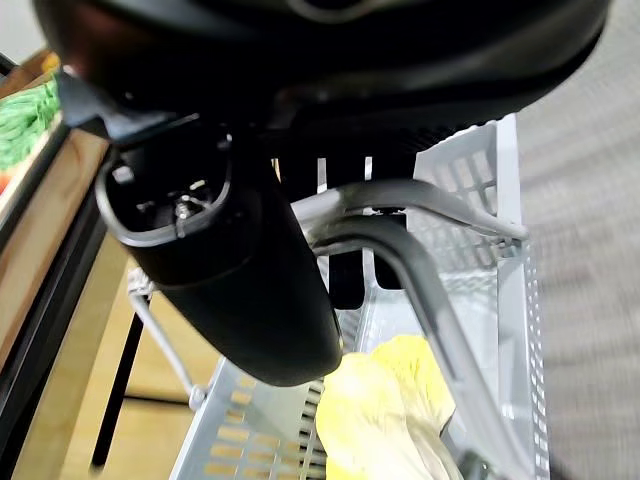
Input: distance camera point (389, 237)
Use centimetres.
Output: around 9.4 centimetres
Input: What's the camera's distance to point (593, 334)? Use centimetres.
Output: around 51.8 centimetres
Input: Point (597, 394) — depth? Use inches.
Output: around 18.8 inches
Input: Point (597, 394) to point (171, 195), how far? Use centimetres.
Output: around 68.0 centimetres
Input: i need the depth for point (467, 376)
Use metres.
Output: around 0.107 metres
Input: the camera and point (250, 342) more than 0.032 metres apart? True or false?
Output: true
